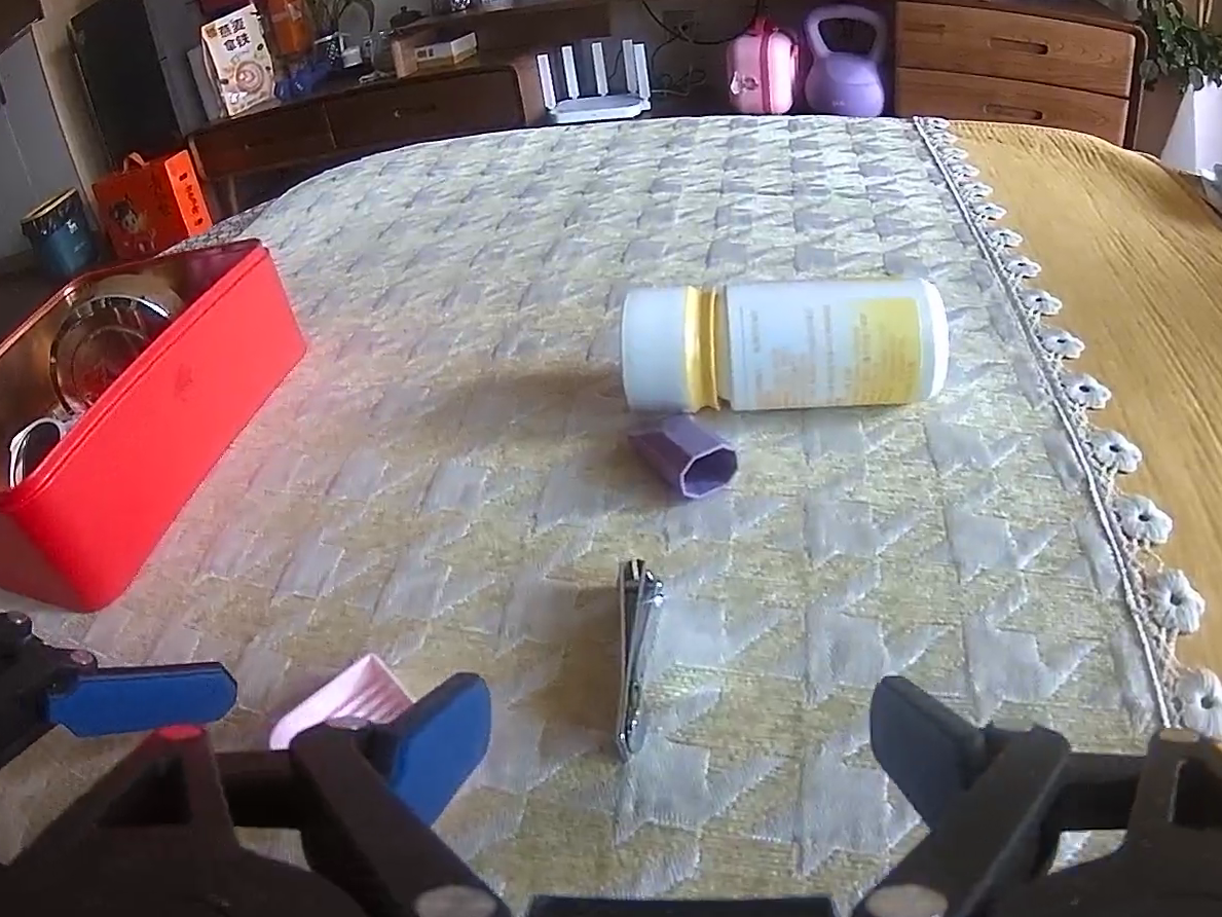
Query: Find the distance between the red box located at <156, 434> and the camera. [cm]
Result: The camera is 25.2 cm from the red box located at <156, 434>.
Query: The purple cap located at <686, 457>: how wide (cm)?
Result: Probably around 2.2 cm.
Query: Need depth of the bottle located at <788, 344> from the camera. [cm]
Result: Approximately 24.4 cm.
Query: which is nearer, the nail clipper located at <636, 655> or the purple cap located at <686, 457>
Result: That's the nail clipper.
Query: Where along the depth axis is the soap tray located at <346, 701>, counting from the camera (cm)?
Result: 19.4 cm, roughly.
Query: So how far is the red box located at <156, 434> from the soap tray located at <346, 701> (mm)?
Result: Roughly 155 mm.
